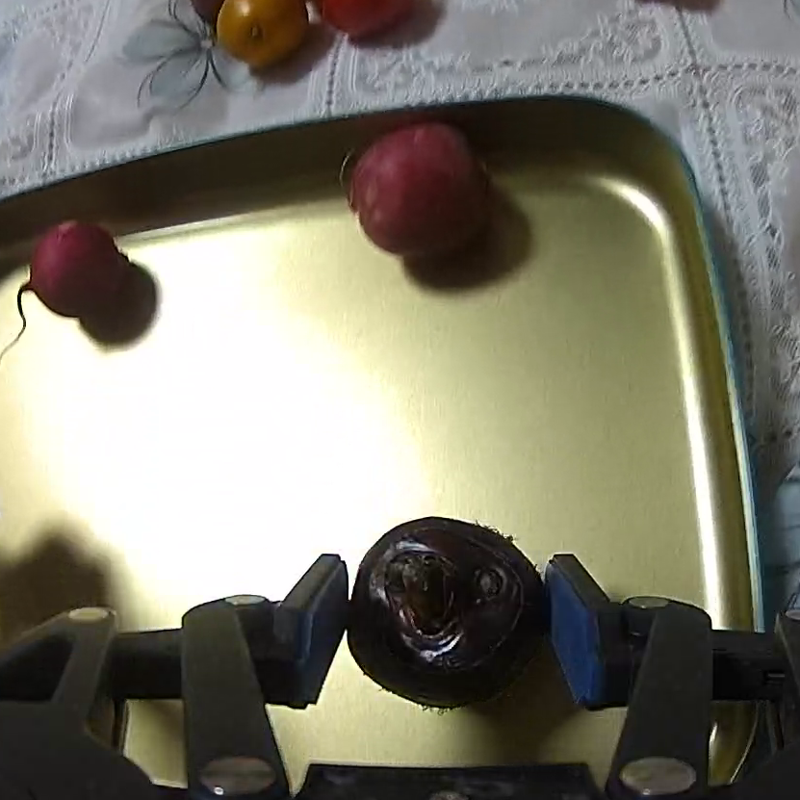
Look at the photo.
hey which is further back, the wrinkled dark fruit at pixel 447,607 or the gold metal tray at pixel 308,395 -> gold metal tray
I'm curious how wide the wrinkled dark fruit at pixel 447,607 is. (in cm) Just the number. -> 3.7
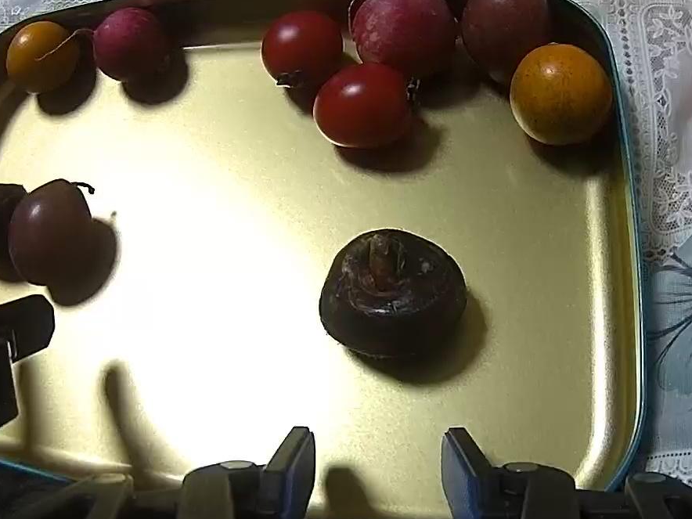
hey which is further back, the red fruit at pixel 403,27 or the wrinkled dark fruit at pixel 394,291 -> red fruit
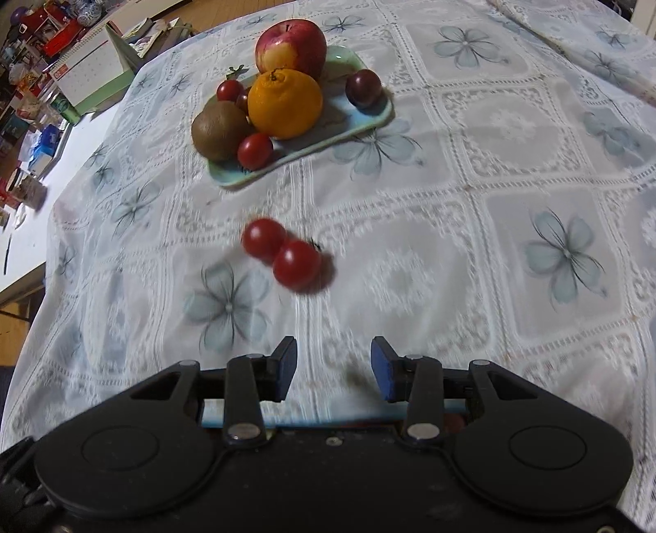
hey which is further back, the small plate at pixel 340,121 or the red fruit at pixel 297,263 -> small plate
